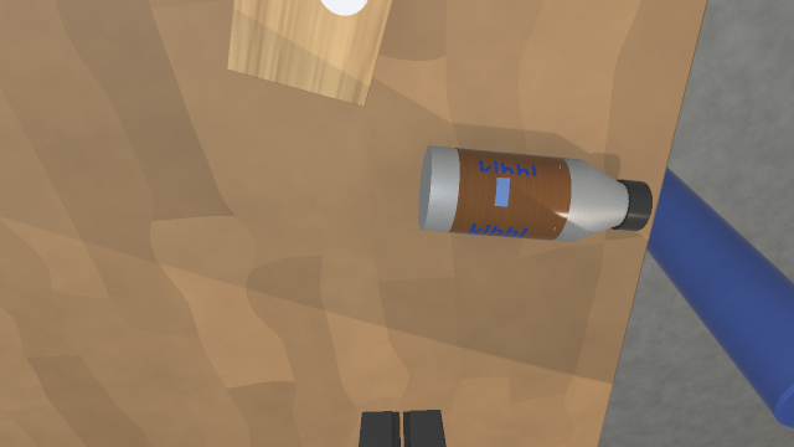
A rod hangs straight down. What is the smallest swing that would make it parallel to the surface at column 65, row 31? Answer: 90 deg
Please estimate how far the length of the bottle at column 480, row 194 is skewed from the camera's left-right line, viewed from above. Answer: 6 deg
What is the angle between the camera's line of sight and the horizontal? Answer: 57 deg
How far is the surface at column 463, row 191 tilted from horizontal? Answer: 28 deg
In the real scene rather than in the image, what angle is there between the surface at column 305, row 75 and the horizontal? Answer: 0 deg
